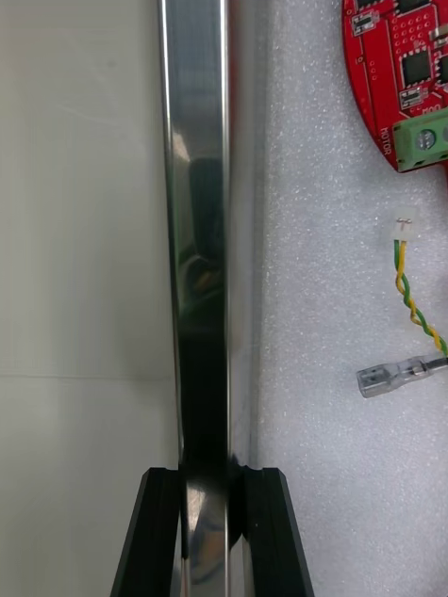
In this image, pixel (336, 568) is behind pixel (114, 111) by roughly 34 mm.
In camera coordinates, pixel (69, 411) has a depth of 127 mm.
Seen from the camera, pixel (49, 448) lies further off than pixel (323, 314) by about 22 mm.
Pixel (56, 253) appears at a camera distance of 112 mm.
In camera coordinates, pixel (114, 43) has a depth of 98 mm.
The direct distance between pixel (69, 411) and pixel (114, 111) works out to 97 mm.
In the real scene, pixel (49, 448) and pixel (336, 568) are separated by 113 mm, point to point.
